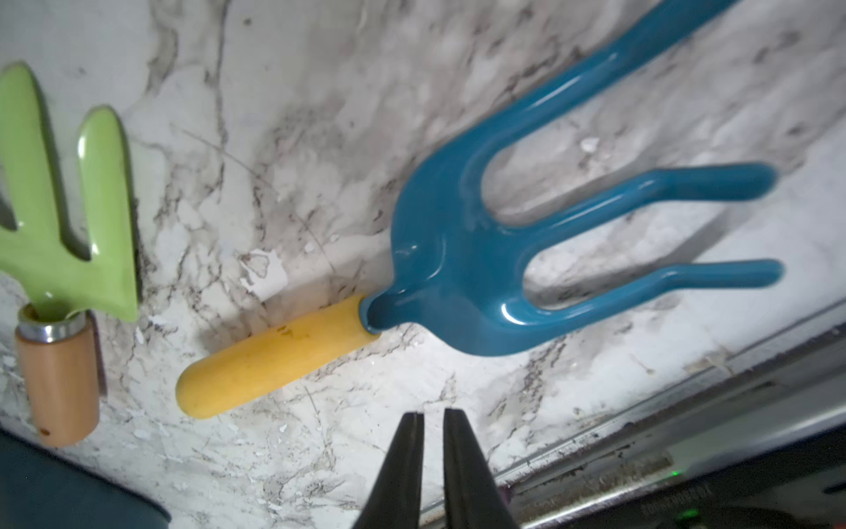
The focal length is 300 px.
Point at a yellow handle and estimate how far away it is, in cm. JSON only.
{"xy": [227, 379], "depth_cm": 12.0}
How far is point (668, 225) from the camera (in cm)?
9.0
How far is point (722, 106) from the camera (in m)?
0.074
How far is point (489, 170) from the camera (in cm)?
8.8
